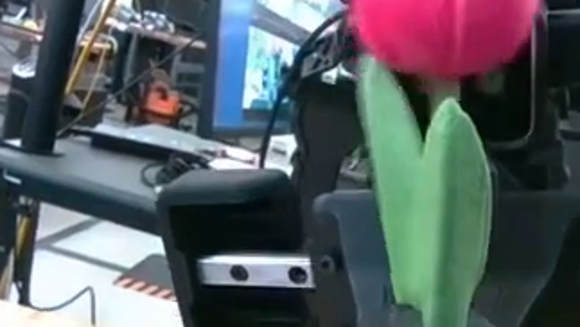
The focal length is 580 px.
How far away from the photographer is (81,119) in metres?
1.16

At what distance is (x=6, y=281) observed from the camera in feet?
3.57

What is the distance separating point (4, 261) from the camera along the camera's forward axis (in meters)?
1.07

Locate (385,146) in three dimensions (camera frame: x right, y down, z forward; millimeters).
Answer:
(17, -3, 105)

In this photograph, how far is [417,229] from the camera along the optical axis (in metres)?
0.10

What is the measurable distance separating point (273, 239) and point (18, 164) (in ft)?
2.81

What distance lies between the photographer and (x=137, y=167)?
3.525 feet

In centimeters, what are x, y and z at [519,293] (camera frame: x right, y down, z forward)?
(5.6, 3.2, 13.4)

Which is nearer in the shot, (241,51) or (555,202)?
(555,202)

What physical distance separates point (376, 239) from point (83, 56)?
3.201 ft

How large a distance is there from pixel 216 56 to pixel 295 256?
708 millimetres

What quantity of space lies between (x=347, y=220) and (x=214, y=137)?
75.0 cm

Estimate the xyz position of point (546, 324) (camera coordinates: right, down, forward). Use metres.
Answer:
(0.068, 0.043, 0.144)

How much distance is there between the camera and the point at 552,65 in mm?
162

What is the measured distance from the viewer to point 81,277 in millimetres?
2867

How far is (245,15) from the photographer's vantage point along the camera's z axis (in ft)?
3.07

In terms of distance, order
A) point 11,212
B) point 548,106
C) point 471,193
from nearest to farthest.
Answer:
point 471,193
point 548,106
point 11,212

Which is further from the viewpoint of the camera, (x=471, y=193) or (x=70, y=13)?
(x=70, y=13)

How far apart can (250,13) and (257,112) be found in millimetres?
160

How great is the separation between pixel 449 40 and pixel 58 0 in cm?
98.1

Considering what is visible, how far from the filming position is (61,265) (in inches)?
116.59

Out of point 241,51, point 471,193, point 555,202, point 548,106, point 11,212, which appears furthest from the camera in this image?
point 11,212
